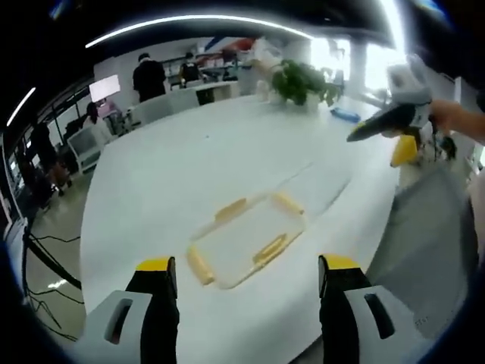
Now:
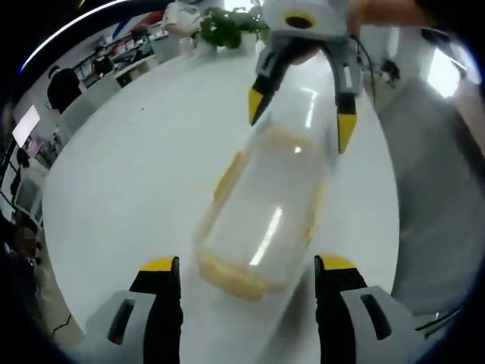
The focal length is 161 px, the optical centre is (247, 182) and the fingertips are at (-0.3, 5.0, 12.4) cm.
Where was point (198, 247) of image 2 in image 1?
[192, 243]
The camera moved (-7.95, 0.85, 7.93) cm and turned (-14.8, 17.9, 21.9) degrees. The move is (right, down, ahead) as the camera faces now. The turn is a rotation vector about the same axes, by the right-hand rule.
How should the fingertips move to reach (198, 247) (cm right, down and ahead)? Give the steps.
Same point in image 1: (192, 243)
Lens distortion: small
With the camera's turn undone = (192, 243) rotated by (14.8, -17.9, -21.9) degrees = (158, 231)
Shift in x = 158 − 198 = -40 px
Pixels from centre = 158 − 247 = -89 px
Depth = (focal length × move right − pixels from centre × move ahead) / shift = (161 × (-7.95) − (-89) × 7.93) / (-40) = (-1279.95 − (-705.77)) / (-40) = -574.18 / (-40) = 14.4 cm
Right of the camera ≈ -4.7 cm
Down from the camera ≈ 6.4 cm
From the fingertips = (right, down, depth) − fingertips = (-4.7, 6.4, 14.4) − (-0.3, 5.0, 12.4) = (-4.4, 1.4, 2.0) cm
If I closed now, would that point be between the fingertips? no
